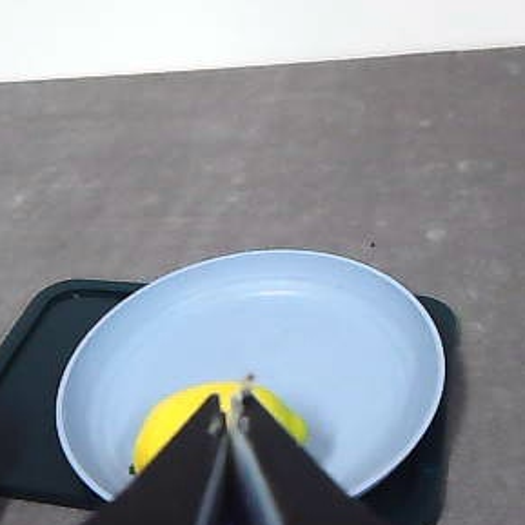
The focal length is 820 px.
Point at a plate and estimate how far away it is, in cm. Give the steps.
Location: (327, 331)
Edge pixels: (61, 376), (443, 371)
Size in the image = √((443 - 61)² + (376 - 371)²) = 382 px
True size ≈ 19.9 cm
Depth = focal length × true size / size in the image = 820 × 19.9 / 382 = 42.7 cm
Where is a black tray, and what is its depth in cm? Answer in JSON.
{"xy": [0, 449], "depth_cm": 44.9}
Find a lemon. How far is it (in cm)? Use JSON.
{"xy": [169, 409], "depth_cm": 37.2}
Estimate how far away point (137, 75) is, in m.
0.842
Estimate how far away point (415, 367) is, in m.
0.418
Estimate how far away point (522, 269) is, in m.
0.497
